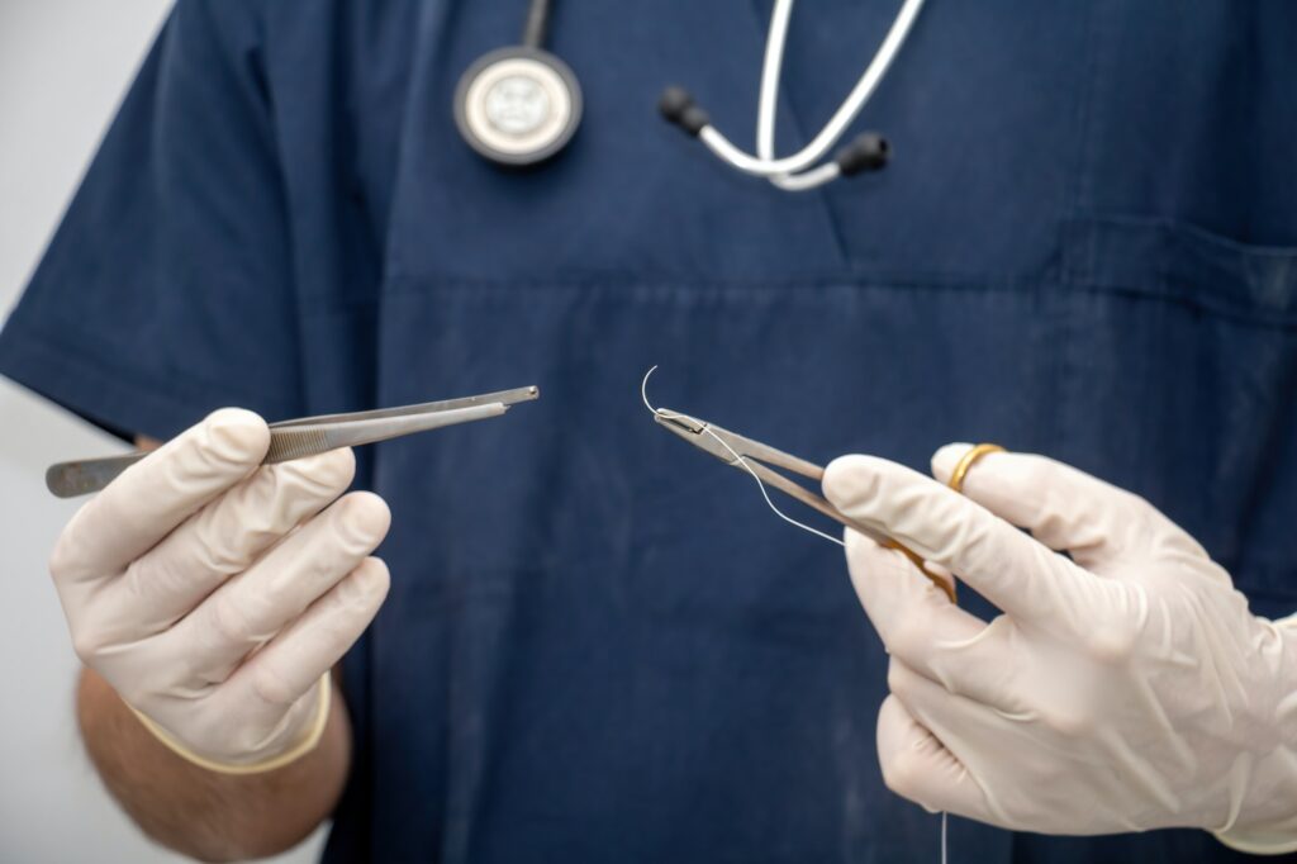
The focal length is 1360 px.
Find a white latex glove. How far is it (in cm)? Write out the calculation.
Location: (222, 588)
Edges: (175, 741), (264, 422)
Apparent span = √((264 − 175)² + (741 − 422)²) = 331 px
True span ≈ 9.9 cm
Depth = focal length × true span ÷ apparent span = 1360 × 9.9 ÷ 331 = 40.7 cm
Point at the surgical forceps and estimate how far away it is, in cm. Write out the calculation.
Location: (310, 436)
Edges: (46, 483), (540, 393)
Apparent span = √((540 − 46)² + (483 − 393)²) = 502 px
True span ≈ 14.2 cm
Depth = focal length × true span ÷ apparent span = 1360 × 14.2 ÷ 502 = 38.5 cm
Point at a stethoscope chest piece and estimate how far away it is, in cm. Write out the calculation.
Location: (518, 105)
Edges: (455, 113), (580, 98)
Apparent span = √((580 − 455)² + (113 − 98)²) = 126 px
True span ≈ 4.1 cm
Depth = focal length × true span ÷ apparent span = 1360 × 4.1 ÷ 126 = 44.3 cm
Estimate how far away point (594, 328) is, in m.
0.462
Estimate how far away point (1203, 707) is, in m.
0.404
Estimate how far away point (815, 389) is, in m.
0.453
